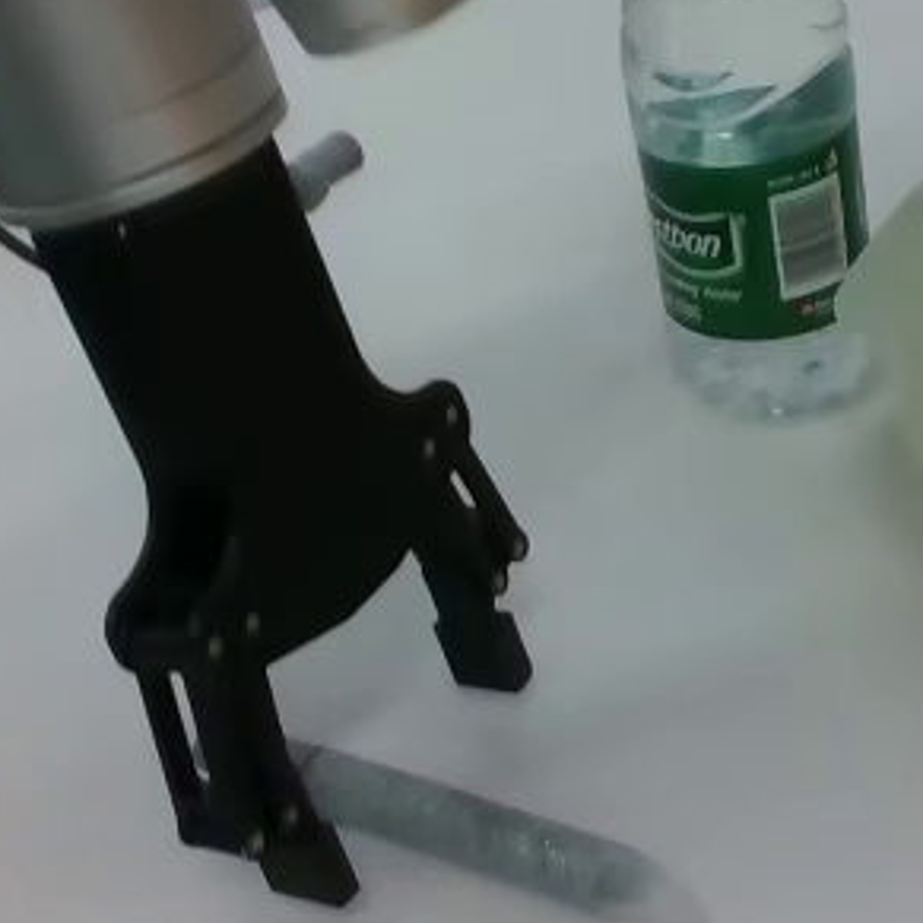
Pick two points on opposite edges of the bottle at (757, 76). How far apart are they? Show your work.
True span ~ 5.8 cm
Edges: (628, 96), (850, 62)
Span in pixels = sqrt((850 - 628)**2 + (96 - 62)**2) = 225 px
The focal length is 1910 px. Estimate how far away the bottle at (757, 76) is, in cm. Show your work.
Depth = focal length * true span / span in pixels = 1910 * 5.8 / 225 = 49.2 cm
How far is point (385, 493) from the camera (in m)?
0.382
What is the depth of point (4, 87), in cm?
32.2
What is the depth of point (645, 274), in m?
0.620
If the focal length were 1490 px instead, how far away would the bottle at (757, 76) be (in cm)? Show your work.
Depth = focal length * true span / span in pixels = 1490 * 5.8 / 225 = 38.4 cm
